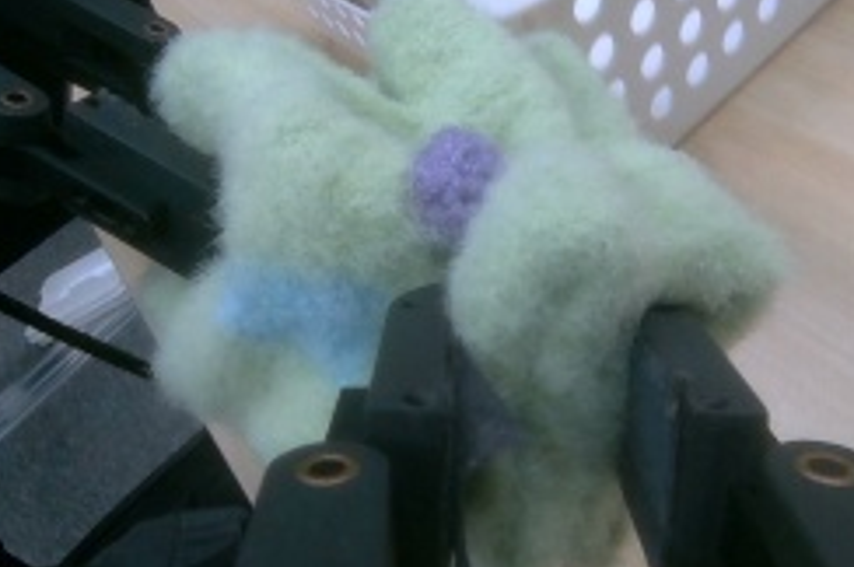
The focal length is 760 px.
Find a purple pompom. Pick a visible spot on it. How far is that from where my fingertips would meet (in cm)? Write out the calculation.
Where the fingertips would meet: pixel (520, 352), depth ≈ 11.2 cm
Purple pompom: pixel (460, 162), depth ≈ 9.7 cm
Ahead = object depth - fingertip depth = 9.7 - 11.2 = -1.5 cm
Right of the fingertips ≈ -0.9 cm
Down from the fingertips ≈ -2.5 cm
Distance = √(ahead² + right² + down²) = √((-1.5)² + (-0.9)² + (-2.5)²) = 3.1 cm
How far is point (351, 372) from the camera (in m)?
0.104
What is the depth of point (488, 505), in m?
0.092
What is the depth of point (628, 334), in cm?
9.0
